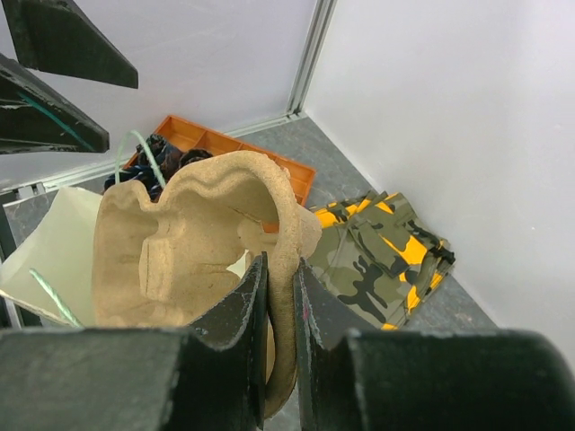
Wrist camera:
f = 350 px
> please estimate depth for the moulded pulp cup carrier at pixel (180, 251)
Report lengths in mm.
182
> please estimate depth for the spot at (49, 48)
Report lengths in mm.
232
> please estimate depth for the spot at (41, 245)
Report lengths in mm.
321
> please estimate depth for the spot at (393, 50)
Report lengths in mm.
696
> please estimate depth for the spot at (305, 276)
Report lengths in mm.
118
